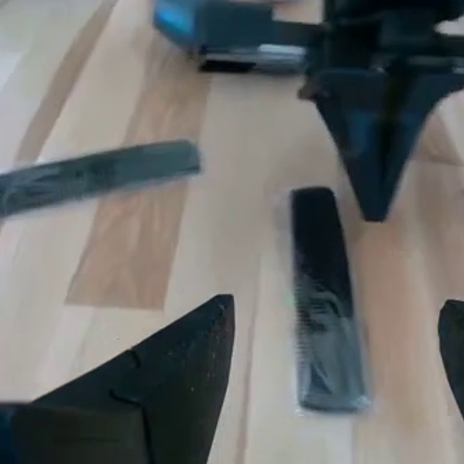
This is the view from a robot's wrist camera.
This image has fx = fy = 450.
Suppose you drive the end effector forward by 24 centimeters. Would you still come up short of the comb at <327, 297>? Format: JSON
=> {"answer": false}
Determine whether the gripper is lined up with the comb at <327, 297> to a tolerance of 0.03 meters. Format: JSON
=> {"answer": false}
